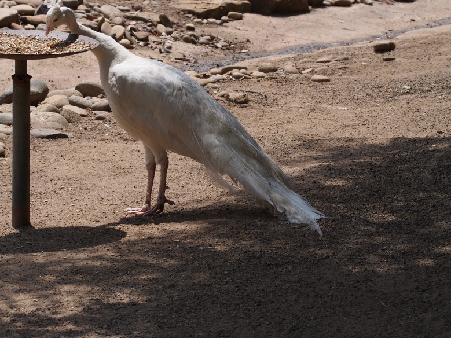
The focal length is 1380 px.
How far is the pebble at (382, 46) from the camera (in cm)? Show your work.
Opposite edges: (373, 48), (395, 45)
True span ≈ 36.7 cm
Apparent span = sqrt((395 - 373)^2 + (48 - 45)^2) = 22 px
Distance from the camera = focal length * true span / apparent span = 1380 * 36.7 / 22 = 2302.1 cm
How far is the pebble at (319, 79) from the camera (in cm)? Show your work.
Opposite edges: (310, 78), (330, 79)
True span ≈ 27.7 cm
Apparent span = sqrt((330 - 310)^2 + (79 - 78)^2) = 20 px
Distance from the camera = focal length * true span / apparent span = 1380 * 27.7 / 20 = 1911.3 cm
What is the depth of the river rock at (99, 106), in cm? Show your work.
Opposite edges: (90, 107), (110, 107)
True span ≈ 25.7 cm
Apparent span = 110 - 90 = 20 px
Distance from the camera = focal length * true span / apparent span = 1380 * 25.7 / 20 = 1773.3 cm
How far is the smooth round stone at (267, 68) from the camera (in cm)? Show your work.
Opposite edges: (257, 68), (277, 67)
True span ≈ 30.0 cm
Apparent span = sqrt((277 - 257)^2 + (68 - 67)^2) = 20 px
Distance from the camera = focal length * true span / apparent span = 1380 * 30.0 / 20 = 2070.0 cm
